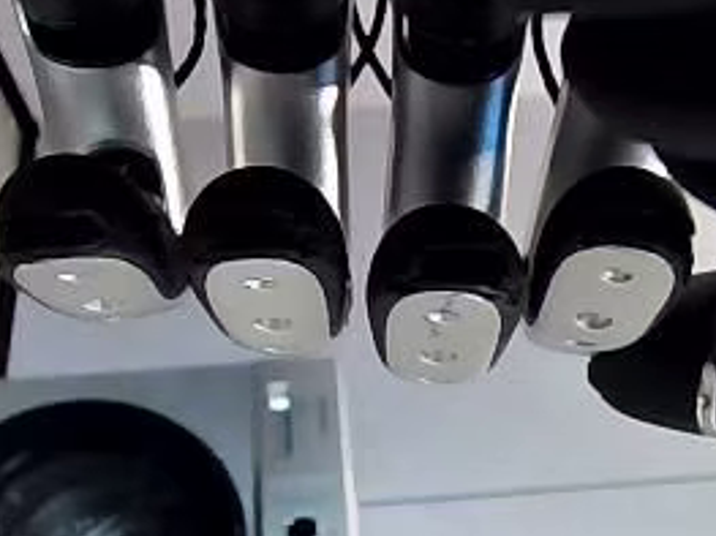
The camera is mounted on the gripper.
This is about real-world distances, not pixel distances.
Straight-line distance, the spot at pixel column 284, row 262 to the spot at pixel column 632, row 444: 169.0 centimeters.
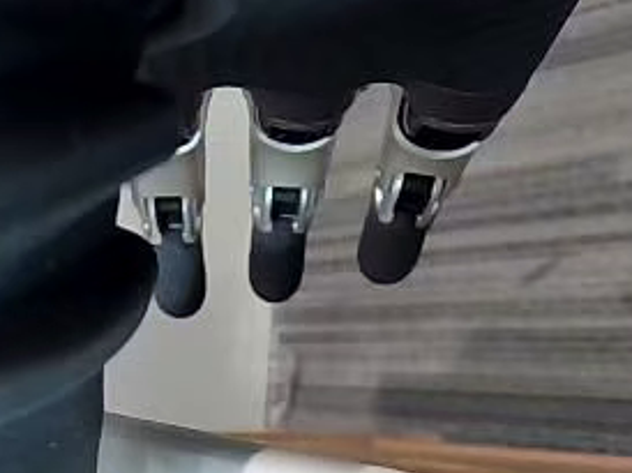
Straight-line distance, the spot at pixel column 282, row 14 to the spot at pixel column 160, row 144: 1.8 centimeters.
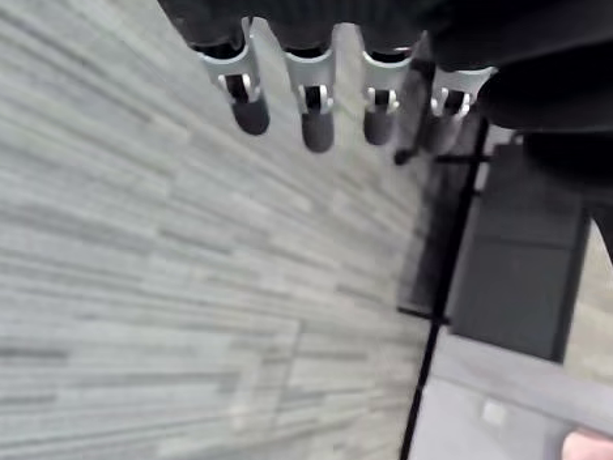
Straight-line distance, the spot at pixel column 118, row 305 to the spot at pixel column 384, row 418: 124.9 centimeters.
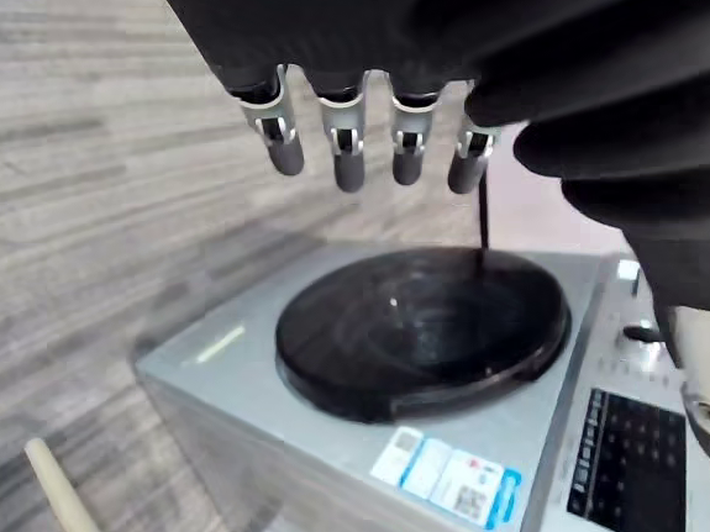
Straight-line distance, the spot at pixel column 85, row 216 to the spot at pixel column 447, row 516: 63.9 centimeters.
